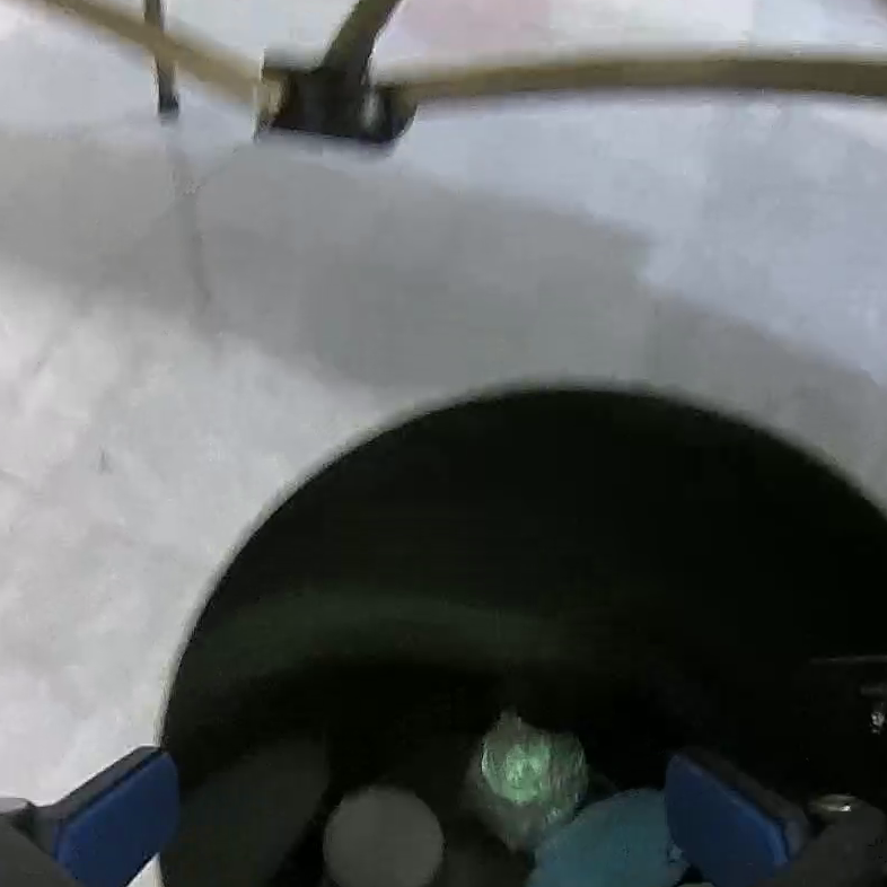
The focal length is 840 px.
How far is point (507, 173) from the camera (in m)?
0.721
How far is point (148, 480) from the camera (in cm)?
53.7
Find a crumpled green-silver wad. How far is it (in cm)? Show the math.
Position in the image: (528, 772)
Edge pixels: (484, 825), (566, 733)
Size in pixels = sqrt((566 - 484)^2 + (825 - 733)^2) = 123 px
Physical size: about 6.1 cm
Depth = focal length * physical size / size in pixels = 840 * 6.1 / 123 = 41.7 cm
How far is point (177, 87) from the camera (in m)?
0.794
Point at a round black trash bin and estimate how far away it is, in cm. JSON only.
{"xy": [544, 518], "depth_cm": 28.8}
